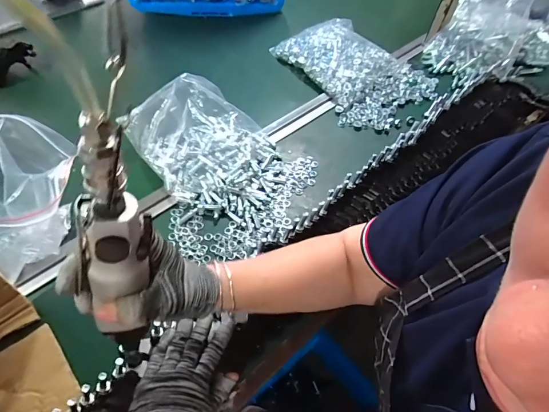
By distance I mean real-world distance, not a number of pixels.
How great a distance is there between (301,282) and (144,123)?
0.392 meters

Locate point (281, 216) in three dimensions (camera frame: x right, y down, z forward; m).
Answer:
(0.011, 0.017, 0.552)

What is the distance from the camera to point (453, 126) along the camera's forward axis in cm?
66.1

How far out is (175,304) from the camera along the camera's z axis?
11.35 inches

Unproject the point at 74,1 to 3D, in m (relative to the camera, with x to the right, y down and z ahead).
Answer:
(-0.503, -0.515, 0.867)

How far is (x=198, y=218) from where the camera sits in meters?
0.537

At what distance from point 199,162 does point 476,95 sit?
23.10 inches

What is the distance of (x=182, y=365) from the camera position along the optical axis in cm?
38.5

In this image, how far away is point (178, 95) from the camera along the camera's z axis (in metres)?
0.584

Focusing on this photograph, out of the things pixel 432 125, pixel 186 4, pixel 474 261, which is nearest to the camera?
pixel 474 261

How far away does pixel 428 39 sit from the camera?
0.832 m

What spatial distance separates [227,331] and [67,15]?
2.865 ft

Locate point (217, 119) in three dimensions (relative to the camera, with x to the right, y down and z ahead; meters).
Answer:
(-0.098, -0.147, 0.589)

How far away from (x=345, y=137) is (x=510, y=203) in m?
0.447

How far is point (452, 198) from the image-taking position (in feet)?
0.936

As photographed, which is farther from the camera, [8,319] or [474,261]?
[8,319]

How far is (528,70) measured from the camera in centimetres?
81.3

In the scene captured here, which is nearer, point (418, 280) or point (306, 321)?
point (418, 280)

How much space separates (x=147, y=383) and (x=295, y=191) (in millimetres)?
346

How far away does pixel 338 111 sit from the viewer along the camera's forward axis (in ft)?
2.281

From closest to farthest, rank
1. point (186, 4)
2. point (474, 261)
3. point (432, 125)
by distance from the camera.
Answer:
point (474, 261) → point (432, 125) → point (186, 4)

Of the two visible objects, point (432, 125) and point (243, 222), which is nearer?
point (243, 222)

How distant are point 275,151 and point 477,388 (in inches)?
18.32
